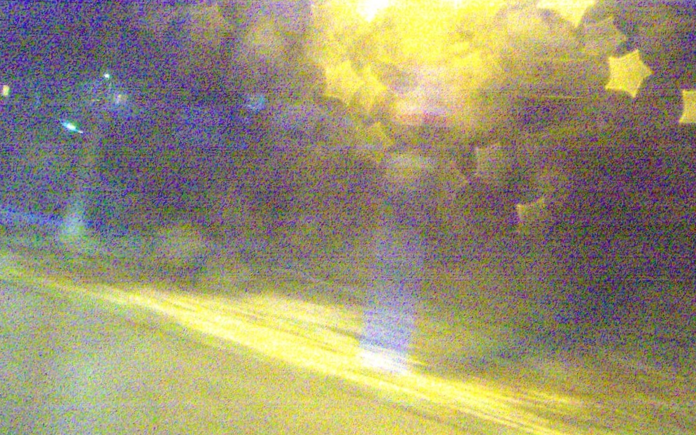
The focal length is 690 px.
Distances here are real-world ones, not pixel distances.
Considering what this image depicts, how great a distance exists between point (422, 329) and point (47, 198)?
98.6ft

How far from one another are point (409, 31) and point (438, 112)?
702 millimetres

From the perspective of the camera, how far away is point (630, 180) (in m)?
12.4

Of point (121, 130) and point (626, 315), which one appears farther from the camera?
point (121, 130)

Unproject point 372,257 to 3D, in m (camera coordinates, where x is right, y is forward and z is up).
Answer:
(0.51, 13.63, -0.76)

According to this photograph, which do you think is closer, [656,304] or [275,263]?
[656,304]

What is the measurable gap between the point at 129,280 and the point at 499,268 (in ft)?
18.8

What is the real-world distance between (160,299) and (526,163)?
8.94 meters

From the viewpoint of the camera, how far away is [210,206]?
30.8 m

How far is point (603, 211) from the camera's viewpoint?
12.0 meters

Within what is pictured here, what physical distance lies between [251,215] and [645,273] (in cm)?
1736

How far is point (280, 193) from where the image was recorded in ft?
83.0

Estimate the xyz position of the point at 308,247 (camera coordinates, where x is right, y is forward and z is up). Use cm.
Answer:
(-86, 1607, -66)

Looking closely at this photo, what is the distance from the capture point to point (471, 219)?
1380 centimetres

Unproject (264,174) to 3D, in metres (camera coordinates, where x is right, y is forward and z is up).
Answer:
(-3.42, 29.96, 1.77)

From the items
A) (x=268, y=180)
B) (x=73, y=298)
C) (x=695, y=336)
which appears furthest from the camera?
(x=268, y=180)

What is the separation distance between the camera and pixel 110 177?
33504mm

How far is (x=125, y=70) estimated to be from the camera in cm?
1357

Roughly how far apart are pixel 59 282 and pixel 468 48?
5.98 metres

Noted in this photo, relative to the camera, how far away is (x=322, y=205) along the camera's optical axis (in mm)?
19640

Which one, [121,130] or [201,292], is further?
[121,130]

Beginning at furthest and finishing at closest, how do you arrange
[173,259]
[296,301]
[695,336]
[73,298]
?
[173,259]
[296,301]
[695,336]
[73,298]

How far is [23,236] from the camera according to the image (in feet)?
47.4
